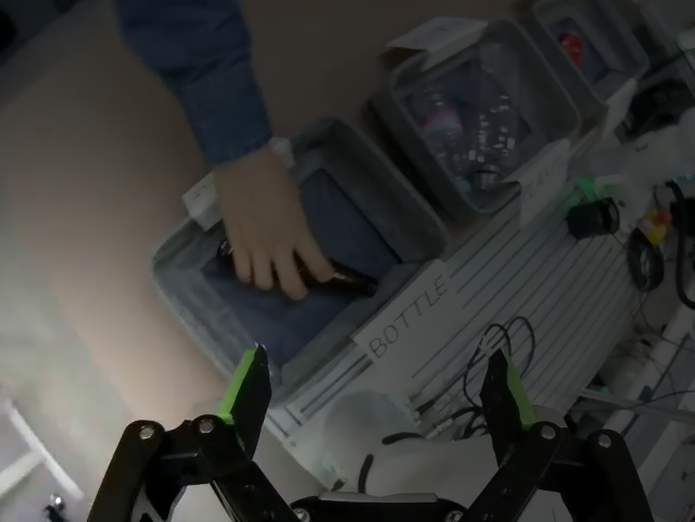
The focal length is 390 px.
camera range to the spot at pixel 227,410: 0.11 metres.
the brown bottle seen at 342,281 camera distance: 0.47 metres.
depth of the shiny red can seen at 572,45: 0.59 metres.
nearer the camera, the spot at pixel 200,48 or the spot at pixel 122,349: The spot at pixel 200,48.
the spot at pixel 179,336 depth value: 0.47 metres.
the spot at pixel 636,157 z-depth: 0.66 metres.
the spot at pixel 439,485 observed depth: 0.35 metres.
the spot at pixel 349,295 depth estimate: 0.51 metres.
